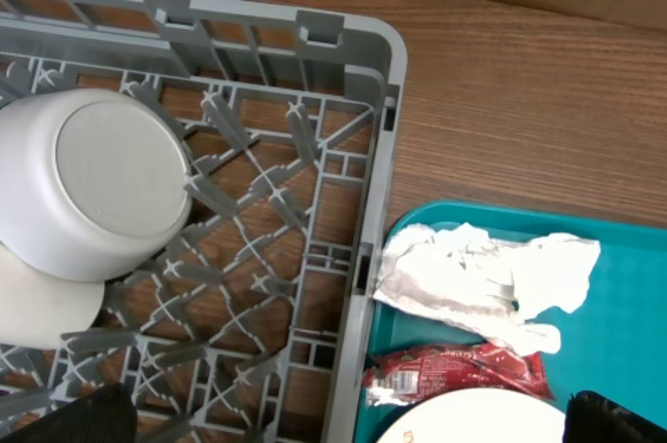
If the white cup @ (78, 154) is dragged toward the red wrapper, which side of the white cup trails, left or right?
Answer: left
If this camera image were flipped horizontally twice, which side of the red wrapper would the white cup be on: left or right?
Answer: left
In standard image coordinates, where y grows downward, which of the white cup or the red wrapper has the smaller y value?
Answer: the white cup
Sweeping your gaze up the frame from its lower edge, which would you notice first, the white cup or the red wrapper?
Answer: the red wrapper
